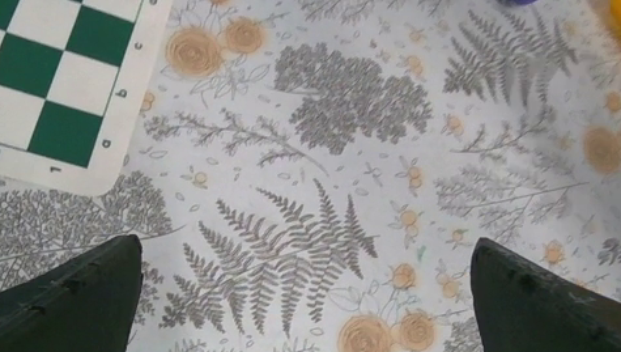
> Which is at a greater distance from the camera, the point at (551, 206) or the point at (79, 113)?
the point at (551, 206)
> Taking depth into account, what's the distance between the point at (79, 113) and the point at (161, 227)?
9.1 centimeters
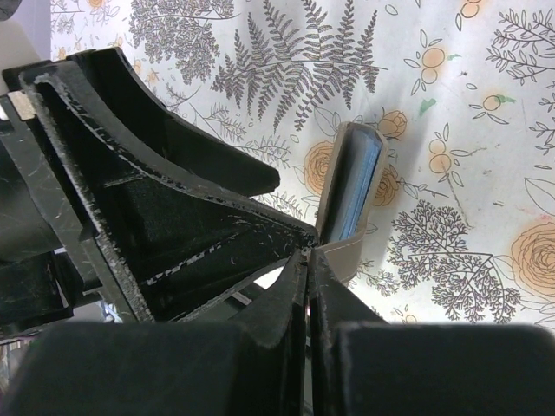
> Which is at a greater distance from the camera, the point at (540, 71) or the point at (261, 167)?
the point at (261, 167)
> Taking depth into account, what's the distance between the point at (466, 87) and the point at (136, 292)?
19.3 centimeters
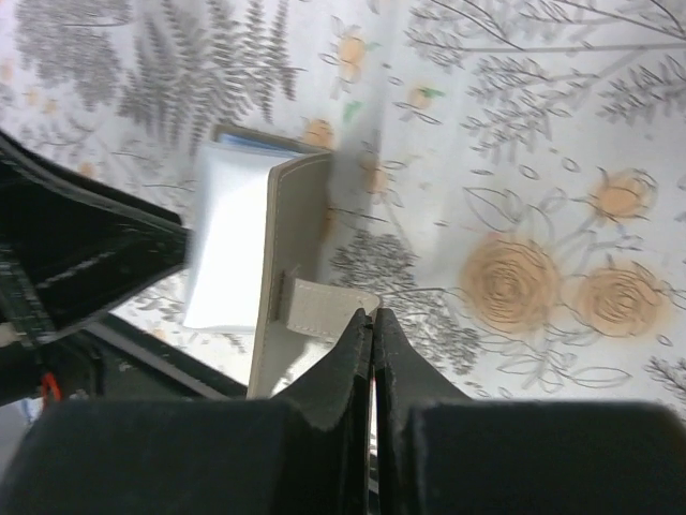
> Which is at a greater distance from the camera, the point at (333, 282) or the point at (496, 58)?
the point at (333, 282)
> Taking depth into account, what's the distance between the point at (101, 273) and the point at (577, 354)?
20.2 centimeters
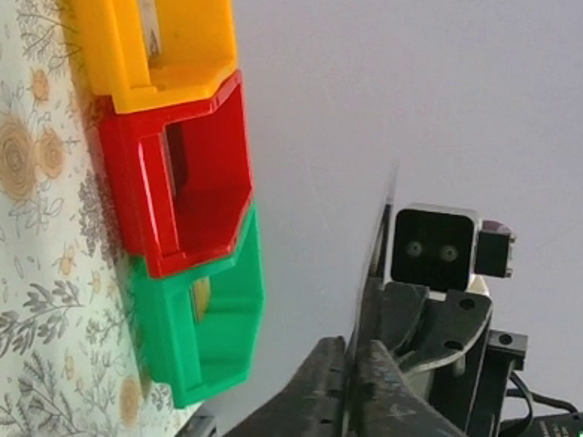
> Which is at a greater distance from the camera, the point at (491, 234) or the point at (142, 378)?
the point at (142, 378)
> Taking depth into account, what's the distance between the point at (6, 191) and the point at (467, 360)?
24.6 centimeters
